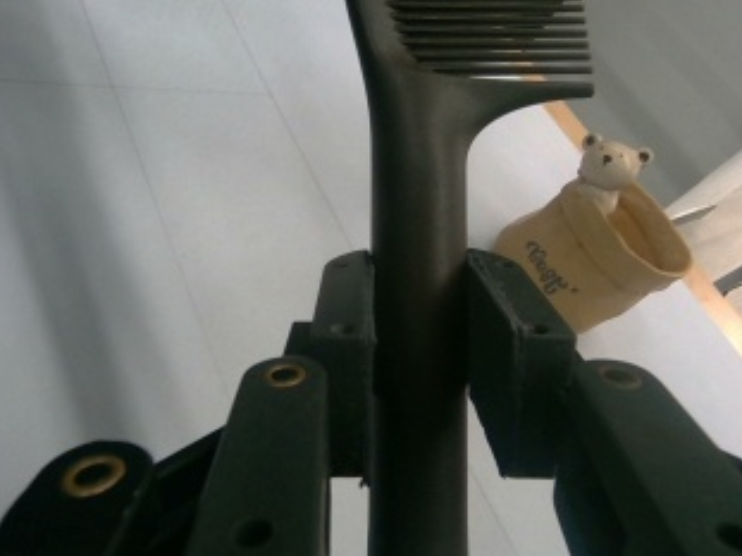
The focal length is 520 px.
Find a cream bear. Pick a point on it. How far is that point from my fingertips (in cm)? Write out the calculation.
Where the fingertips would meet: pixel (412, 299), depth ≈ 11.2 cm
Cream bear: pixel (611, 163), depth ≈ 25.7 cm
Ahead = object depth − fingertip depth = 25.7 − 11.2 = 14.5 cm
Right of the fingertips ≈ 11.1 cm
Down from the fingertips ≈ -5.9 cm
Distance = √(ahead² + right² + down²) = √(14.5² + 11.1² + (-5.9)²) = 19.2 cm
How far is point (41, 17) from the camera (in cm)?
27.2
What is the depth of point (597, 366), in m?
0.072
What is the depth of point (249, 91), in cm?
31.7
